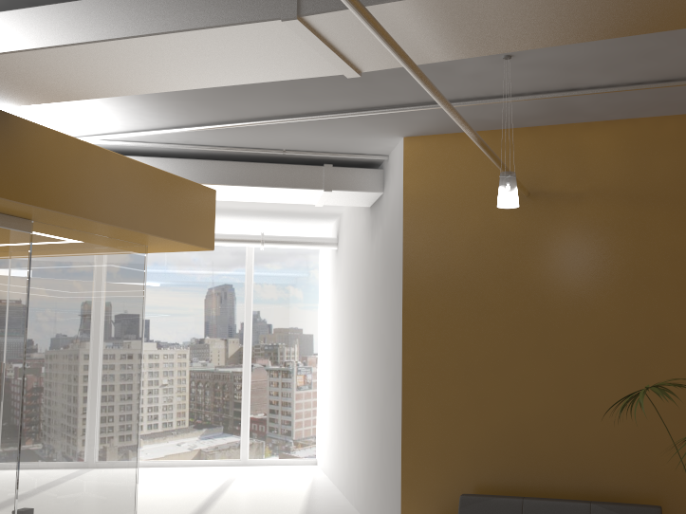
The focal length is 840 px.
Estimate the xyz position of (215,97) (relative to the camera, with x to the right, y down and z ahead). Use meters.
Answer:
(-1.19, -1.50, 7.99)

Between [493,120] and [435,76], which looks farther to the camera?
[493,120]

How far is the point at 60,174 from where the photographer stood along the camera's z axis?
7347 millimetres

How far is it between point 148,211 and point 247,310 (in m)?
8.39

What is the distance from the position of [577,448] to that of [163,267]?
1045 centimetres

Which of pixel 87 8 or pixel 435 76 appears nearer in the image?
pixel 87 8

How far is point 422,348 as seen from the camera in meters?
8.87

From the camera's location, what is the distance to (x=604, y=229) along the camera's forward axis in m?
8.30

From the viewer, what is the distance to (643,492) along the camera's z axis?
787 cm

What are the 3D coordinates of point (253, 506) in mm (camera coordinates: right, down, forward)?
(-1248, 3512, 11858)

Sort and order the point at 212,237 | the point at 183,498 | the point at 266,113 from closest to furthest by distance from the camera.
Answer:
the point at 266,113, the point at 212,237, the point at 183,498

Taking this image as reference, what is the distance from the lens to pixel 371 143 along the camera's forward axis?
9542 mm

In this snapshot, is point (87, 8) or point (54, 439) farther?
point (54, 439)

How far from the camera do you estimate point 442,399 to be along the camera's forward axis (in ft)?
28.6

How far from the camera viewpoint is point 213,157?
34.1 ft

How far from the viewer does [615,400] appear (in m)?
8.07

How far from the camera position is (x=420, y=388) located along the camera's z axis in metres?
8.82

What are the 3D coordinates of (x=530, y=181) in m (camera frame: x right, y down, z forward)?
(1.95, -0.78, 8.64)

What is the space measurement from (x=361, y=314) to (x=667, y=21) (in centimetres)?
741

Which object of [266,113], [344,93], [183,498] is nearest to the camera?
[344,93]

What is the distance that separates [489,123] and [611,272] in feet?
6.44

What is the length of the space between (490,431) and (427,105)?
3327 mm

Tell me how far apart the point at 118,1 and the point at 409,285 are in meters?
4.63
